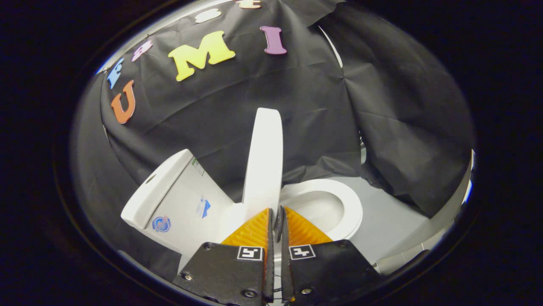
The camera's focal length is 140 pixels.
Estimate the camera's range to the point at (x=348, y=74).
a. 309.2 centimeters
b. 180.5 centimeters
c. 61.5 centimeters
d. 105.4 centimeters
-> c
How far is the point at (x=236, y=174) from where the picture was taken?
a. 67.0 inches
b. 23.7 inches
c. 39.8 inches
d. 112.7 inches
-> c
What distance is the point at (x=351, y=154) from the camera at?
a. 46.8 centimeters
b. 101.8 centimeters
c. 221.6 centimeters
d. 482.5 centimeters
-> b
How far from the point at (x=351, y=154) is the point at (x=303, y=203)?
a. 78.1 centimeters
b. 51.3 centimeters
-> a
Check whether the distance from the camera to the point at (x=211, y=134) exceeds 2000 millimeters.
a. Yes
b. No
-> b
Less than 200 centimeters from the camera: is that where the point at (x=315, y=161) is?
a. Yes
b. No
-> a
